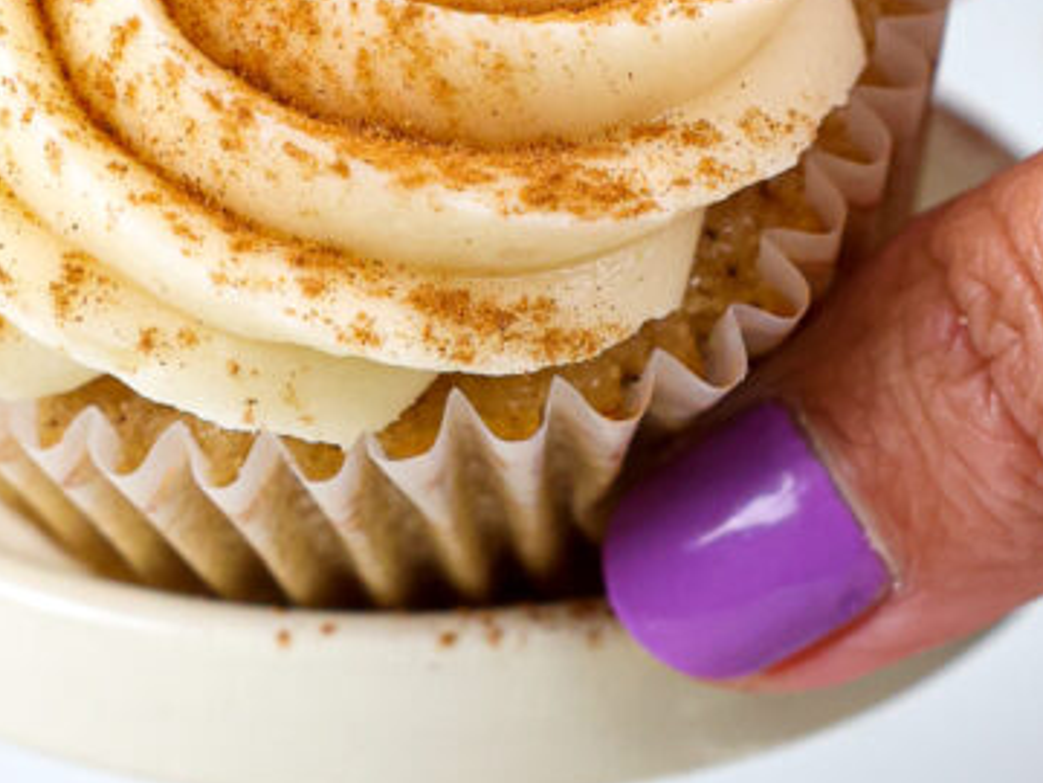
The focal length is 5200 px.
**Compute the depth of the cake stand top plate in camera coordinates.
A: 0.62 m
B: 0.30 m**
B

